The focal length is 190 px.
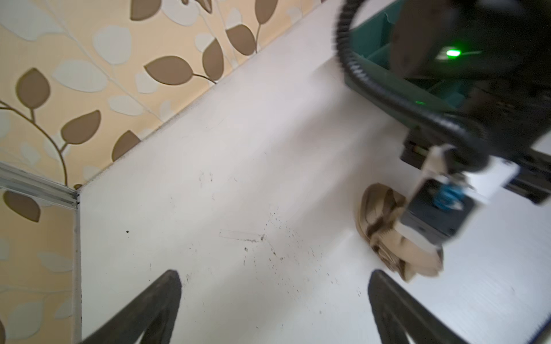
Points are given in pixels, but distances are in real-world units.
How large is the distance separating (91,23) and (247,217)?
48.6 cm

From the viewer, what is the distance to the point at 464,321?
21.2cm

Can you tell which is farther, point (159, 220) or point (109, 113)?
point (109, 113)

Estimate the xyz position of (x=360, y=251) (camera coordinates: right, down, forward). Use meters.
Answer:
(0.119, 0.104, 0.269)

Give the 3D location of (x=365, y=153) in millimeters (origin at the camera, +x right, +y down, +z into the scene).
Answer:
(156, -29, 332)

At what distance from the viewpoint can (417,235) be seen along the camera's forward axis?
0.142 meters

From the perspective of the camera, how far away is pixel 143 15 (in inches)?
16.70

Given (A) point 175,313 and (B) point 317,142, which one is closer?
(A) point 175,313

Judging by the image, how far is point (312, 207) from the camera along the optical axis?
315 millimetres

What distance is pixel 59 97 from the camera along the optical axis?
42.5cm

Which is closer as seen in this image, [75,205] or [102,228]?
[102,228]

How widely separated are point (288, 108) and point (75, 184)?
632 mm

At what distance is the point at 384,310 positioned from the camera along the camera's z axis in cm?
8.0

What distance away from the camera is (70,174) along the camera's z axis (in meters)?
0.525

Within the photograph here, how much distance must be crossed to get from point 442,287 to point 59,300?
2.228 feet

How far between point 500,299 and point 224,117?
1.763 ft

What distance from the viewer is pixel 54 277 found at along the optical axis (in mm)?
413
